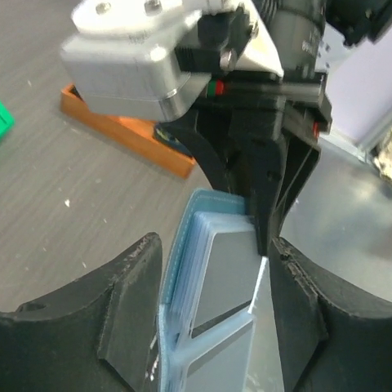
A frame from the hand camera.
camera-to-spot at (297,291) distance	89 mm.
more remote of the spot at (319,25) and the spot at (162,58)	The spot at (319,25).
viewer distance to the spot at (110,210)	569 mm.
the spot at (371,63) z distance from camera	749 mm.
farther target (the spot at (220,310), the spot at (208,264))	The spot at (220,310).
